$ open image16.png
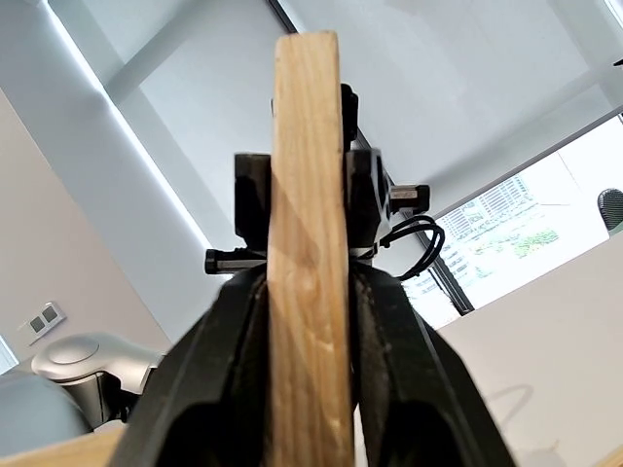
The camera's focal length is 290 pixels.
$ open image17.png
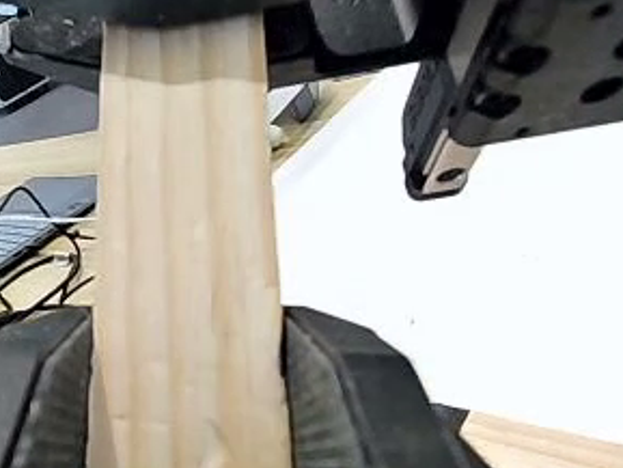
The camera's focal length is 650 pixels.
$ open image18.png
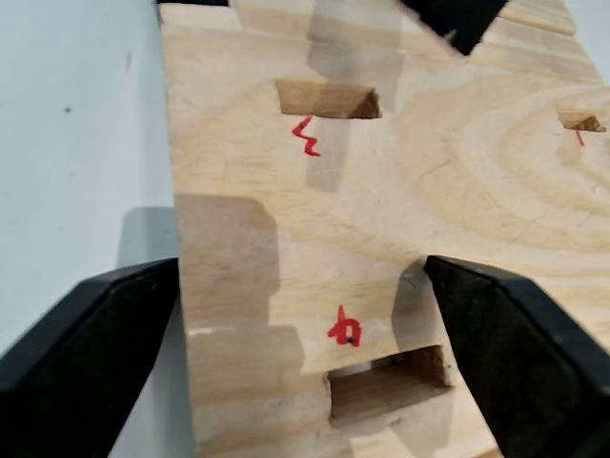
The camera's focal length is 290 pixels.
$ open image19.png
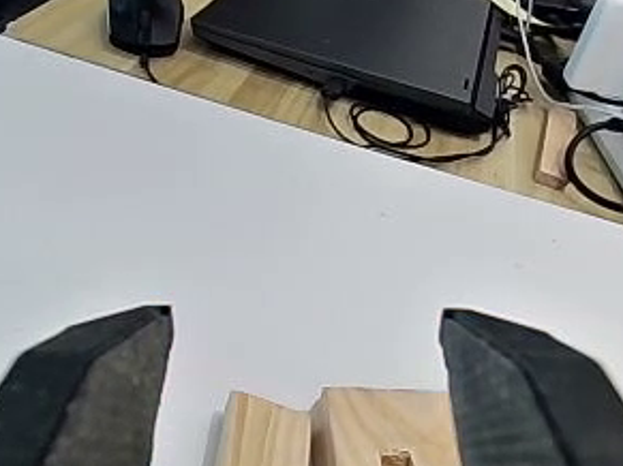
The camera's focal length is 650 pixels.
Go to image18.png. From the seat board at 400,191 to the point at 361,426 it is eight centimetres.
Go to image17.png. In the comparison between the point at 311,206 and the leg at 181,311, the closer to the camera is the leg at 181,311.
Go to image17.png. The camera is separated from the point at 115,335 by nine centimetres.
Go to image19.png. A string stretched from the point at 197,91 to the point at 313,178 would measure thirteen centimetres.
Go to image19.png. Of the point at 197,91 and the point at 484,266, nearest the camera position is the point at 484,266.
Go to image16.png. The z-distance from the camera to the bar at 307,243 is eight centimetres.
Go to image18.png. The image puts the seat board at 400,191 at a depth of eleven centimetres.
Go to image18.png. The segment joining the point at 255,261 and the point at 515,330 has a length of six centimetres.
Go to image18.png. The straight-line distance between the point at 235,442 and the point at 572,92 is twenty-one centimetres.
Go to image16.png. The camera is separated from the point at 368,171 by eight centimetres.
